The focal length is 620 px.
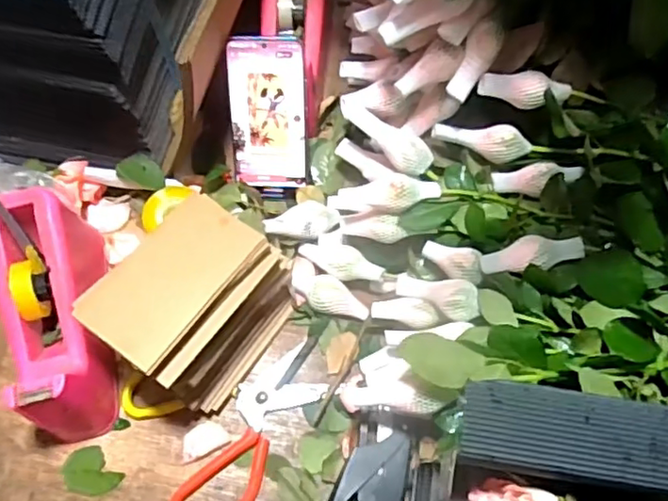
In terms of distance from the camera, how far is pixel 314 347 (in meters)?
0.579

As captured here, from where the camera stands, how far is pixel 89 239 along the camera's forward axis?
22.62 inches

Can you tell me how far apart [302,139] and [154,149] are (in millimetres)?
152

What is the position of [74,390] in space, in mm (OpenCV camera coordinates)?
(-205, 111, 484)

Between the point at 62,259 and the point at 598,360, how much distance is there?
1.454 feet

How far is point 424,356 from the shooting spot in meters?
0.451

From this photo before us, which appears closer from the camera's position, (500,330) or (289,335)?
(500,330)

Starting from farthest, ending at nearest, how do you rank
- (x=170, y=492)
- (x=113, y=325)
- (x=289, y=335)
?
1. (x=289, y=335)
2. (x=170, y=492)
3. (x=113, y=325)

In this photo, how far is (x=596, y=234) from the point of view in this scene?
0.532 metres

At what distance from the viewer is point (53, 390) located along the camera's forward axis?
457 millimetres

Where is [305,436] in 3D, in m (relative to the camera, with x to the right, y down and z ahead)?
(-0.025, 0.164, 0.545)

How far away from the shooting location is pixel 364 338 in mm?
578

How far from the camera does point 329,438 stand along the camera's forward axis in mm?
543

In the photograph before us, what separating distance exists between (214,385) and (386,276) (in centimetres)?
18.6

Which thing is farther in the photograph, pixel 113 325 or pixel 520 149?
pixel 520 149

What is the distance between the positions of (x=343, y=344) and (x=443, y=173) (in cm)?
18.1

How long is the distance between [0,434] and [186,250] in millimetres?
242

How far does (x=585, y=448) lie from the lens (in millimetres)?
373

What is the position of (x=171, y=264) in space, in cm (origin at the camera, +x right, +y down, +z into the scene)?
(-13.1, 1.1, 49.6)

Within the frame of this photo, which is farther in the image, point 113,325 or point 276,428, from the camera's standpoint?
point 276,428

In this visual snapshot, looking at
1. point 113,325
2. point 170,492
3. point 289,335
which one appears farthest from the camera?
point 289,335

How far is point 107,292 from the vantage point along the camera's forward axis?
48.0 centimetres

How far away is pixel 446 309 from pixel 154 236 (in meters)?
0.248
